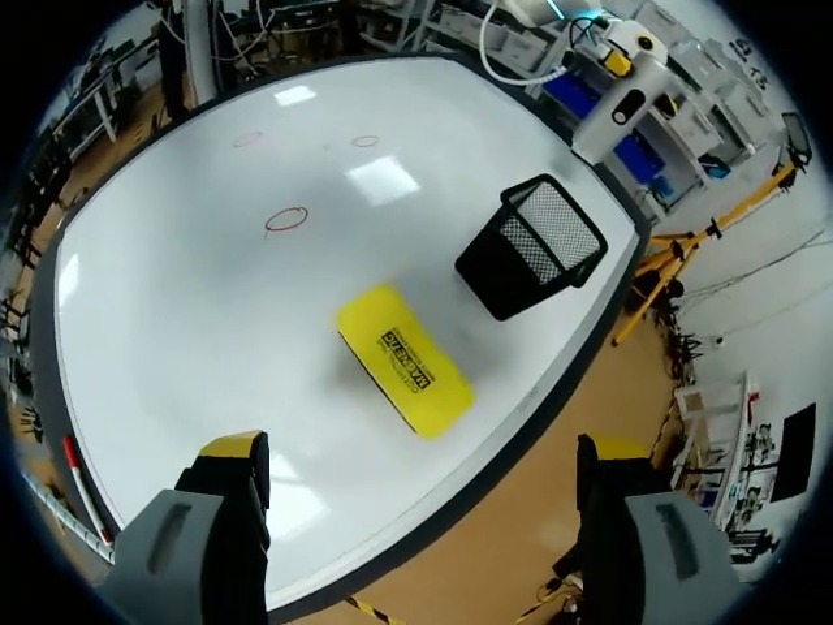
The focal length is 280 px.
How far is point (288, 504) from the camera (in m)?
0.153
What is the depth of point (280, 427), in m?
0.171
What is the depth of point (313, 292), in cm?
20.7
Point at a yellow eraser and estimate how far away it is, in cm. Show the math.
Position in the image: (421, 380)
Edges: (357, 298), (453, 422)
Apparent size = √((453 - 357)² + (422 - 298)²) = 157 px
Physical size ≈ 11.0 cm
Depth = focal length × physical size / apparent size = 280 × 11.0 / 157 = 19.6 cm
